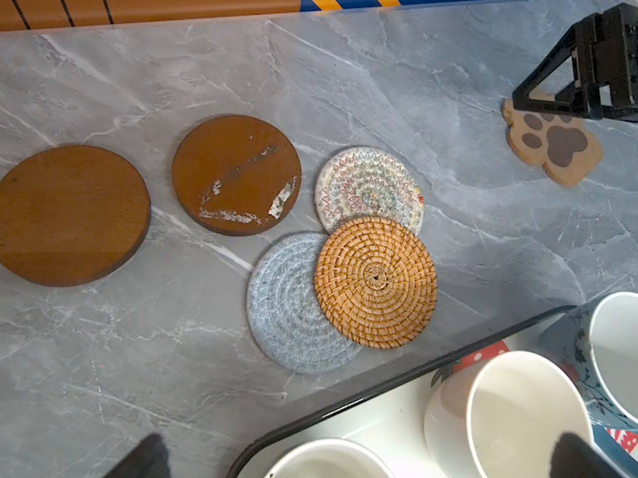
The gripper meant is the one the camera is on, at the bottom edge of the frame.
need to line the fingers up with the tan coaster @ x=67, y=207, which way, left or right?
left
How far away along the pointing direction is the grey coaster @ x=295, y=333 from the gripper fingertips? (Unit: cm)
20.2
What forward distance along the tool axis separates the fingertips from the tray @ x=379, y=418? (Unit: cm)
16.5
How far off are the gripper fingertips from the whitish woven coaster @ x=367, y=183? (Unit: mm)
325
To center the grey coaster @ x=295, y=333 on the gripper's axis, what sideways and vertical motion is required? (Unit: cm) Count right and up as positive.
(-5.0, -14.0)
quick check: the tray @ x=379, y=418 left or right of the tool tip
right
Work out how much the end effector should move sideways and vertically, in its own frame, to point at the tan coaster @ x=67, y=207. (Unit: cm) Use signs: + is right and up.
(-22.2, -5.2)
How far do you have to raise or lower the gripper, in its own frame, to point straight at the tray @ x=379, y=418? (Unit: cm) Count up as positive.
-18.6
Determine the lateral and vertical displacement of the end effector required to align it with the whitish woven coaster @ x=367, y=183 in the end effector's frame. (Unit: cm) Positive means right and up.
(0.9, -6.9)
